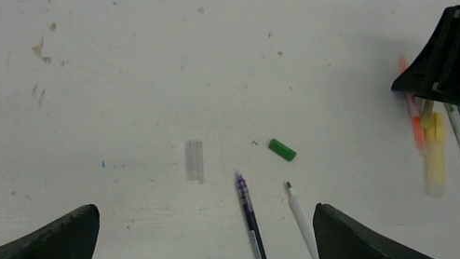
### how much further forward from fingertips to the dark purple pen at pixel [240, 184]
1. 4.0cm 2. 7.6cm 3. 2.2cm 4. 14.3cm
4

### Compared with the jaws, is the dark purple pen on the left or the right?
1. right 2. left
1

